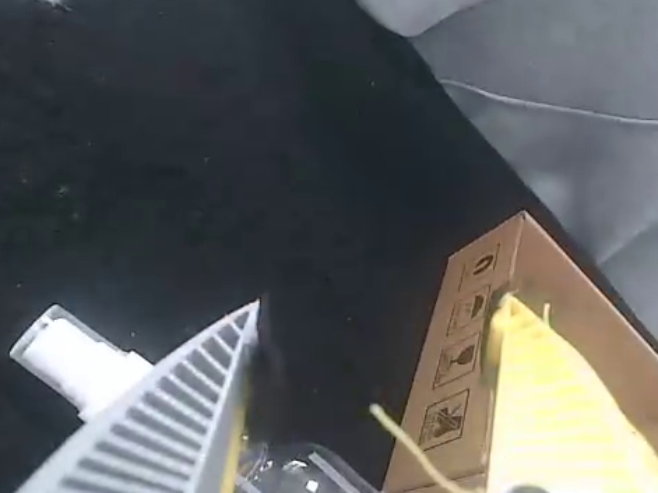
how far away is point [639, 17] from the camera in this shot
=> About 33.3 centimetres.
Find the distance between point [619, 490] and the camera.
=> About 7.9 centimetres.
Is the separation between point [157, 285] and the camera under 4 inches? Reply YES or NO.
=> NO.
